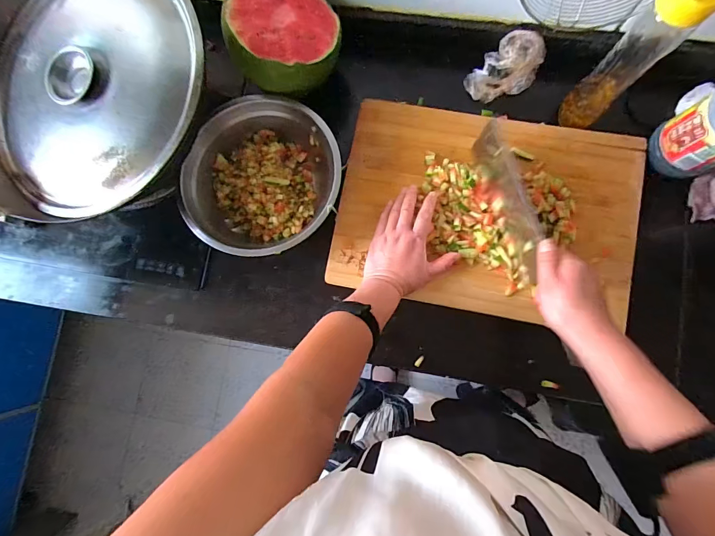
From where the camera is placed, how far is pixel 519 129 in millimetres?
558

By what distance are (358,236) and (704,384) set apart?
0.622 meters

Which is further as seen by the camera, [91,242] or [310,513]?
[91,242]

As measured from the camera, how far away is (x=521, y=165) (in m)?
0.540

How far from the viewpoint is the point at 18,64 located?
46.3 cm

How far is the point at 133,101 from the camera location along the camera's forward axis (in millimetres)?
425

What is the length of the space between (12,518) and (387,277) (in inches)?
54.06

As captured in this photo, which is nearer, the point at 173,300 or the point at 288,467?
the point at 288,467

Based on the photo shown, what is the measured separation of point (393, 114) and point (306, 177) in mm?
165

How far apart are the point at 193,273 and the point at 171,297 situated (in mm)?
50

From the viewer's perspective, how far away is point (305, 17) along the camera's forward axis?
490mm

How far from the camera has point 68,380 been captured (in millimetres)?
1154

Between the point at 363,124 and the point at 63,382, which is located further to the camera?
the point at 63,382

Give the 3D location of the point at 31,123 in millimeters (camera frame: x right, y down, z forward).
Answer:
(-408, -181, 454)

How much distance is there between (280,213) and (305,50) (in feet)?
0.719

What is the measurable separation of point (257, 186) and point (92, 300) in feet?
1.089

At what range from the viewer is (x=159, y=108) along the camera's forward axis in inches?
16.97

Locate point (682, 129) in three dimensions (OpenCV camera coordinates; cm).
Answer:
(42.1, -18.0, 47.0)

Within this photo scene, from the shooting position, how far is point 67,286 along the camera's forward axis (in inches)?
22.39

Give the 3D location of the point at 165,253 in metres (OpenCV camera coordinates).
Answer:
(-0.301, -0.023, 0.569)

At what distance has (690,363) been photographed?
0.619 m

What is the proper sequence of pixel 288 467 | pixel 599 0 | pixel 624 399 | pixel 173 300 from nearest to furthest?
pixel 288 467, pixel 624 399, pixel 599 0, pixel 173 300

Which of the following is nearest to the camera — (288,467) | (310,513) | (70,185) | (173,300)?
(310,513)
